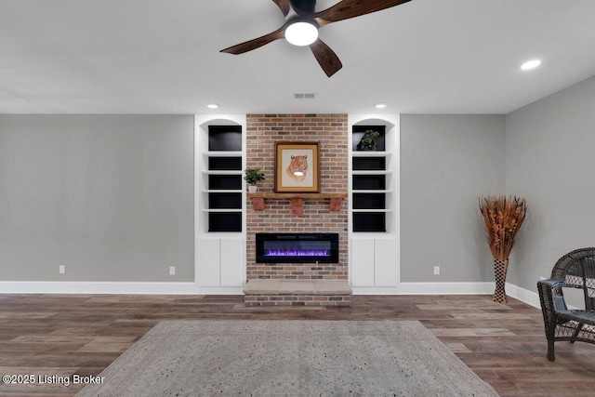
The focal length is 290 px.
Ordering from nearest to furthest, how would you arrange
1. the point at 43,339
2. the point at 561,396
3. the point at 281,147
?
the point at 561,396 → the point at 43,339 → the point at 281,147

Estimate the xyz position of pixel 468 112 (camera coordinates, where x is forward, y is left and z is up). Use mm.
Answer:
(4145, -2420, 1213)

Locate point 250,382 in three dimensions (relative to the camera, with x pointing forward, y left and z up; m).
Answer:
(2.12, 0.34, -1.34)

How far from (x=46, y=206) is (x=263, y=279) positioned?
3.31 metres

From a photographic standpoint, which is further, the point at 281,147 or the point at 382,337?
the point at 281,147

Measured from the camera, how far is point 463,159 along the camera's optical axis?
420 centimetres

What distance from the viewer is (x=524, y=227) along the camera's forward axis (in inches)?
150

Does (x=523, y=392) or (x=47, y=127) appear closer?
(x=523, y=392)

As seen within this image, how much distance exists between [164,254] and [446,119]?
452 cm

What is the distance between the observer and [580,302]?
304 centimetres

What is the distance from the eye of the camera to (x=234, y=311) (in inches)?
138

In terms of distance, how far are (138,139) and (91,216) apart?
51.0 inches

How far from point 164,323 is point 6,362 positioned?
4.02ft

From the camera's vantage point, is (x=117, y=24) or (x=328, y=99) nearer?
(x=117, y=24)

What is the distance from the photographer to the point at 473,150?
419cm

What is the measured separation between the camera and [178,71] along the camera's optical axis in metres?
2.84

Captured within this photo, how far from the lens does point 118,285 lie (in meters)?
4.19

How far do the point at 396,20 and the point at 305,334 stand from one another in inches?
110

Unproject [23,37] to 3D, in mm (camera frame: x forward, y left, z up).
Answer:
(2271, 2129, 1250)

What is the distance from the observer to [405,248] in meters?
4.19

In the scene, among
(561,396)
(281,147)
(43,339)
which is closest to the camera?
(561,396)

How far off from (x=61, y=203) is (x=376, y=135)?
4647 mm

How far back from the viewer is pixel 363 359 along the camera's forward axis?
2434 millimetres
